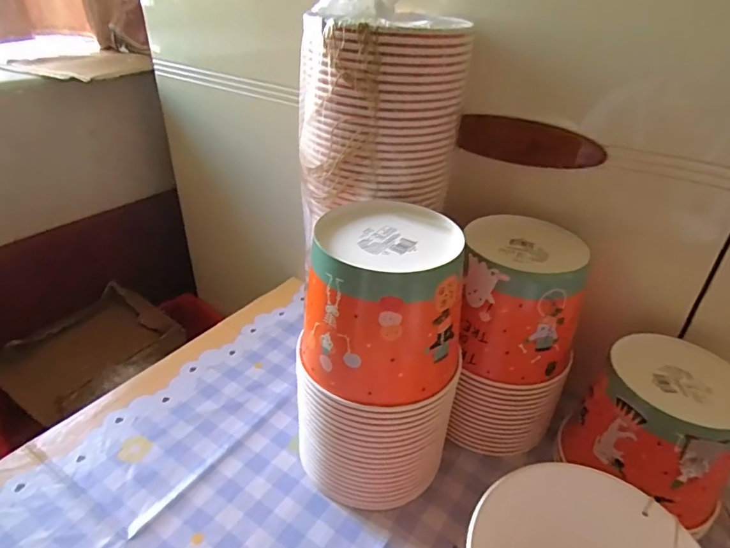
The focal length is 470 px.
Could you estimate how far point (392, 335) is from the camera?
1.248 feet

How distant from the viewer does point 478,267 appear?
47.3cm

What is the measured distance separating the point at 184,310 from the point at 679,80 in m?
1.165

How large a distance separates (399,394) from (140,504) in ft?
0.982

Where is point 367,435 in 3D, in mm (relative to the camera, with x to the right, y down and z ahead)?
(3, 154, 445)

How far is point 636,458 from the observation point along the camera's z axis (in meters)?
0.447

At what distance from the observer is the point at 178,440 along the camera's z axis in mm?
547

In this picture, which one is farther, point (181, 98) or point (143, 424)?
point (181, 98)

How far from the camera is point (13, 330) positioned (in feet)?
2.973

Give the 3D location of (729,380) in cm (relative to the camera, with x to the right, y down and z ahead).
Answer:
(36.6, 10.7, 46.9)

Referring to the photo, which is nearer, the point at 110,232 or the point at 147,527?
the point at 147,527

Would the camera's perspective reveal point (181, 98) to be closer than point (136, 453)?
No

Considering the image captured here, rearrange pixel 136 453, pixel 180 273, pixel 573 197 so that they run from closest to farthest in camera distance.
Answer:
pixel 136 453
pixel 573 197
pixel 180 273

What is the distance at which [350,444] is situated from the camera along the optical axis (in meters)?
0.448

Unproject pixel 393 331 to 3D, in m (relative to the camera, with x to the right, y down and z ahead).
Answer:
(0.023, 0.046, 0.379)

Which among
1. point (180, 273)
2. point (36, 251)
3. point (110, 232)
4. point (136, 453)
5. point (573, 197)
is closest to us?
point (136, 453)

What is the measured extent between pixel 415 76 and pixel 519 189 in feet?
0.835

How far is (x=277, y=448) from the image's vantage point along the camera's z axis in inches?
21.67

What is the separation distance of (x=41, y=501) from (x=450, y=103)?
1.889 feet

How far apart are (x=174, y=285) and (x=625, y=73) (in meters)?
1.082

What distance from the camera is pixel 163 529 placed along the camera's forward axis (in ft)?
1.512

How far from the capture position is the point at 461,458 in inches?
21.58

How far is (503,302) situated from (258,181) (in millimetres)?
915
